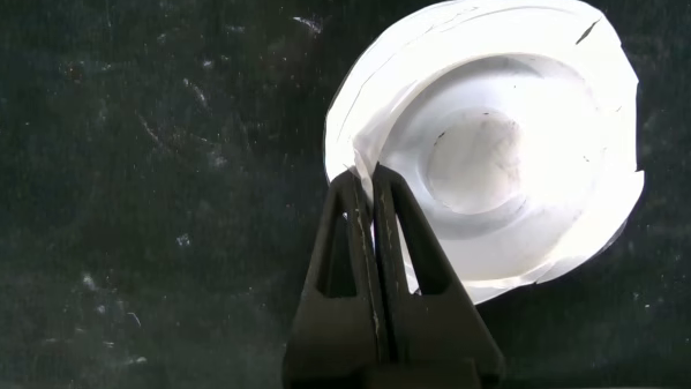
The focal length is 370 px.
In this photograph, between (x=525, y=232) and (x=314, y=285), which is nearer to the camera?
(x=314, y=285)

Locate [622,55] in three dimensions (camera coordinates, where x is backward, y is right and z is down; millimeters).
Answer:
(-128, 94, -47)

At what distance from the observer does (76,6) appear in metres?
0.11

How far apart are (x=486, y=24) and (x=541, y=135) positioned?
0.05 meters

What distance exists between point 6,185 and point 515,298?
0.22 m

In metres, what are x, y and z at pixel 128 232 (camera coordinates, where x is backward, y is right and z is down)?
(-0.143, -0.085, 0.015)

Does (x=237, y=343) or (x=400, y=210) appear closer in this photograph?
(x=400, y=210)

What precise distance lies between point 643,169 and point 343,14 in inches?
5.42

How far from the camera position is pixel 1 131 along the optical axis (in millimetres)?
124

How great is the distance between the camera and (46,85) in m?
0.12

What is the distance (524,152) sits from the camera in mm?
136

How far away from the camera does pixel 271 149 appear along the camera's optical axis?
136mm

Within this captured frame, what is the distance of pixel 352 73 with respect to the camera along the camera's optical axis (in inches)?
4.96

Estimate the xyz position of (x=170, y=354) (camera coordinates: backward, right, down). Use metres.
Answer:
(-0.169, -0.081, 0.074)

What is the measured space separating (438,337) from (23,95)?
0.483ft

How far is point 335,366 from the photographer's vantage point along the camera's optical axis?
0.07m

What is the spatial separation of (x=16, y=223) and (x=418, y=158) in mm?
152

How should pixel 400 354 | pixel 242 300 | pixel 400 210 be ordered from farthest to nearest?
pixel 242 300 > pixel 400 210 > pixel 400 354

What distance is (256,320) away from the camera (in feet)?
0.55

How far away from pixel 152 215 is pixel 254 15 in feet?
0.27

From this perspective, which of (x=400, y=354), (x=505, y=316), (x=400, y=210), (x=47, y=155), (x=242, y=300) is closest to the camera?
(x=400, y=354)

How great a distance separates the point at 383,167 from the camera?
11.5 centimetres

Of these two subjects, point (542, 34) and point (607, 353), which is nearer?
point (542, 34)
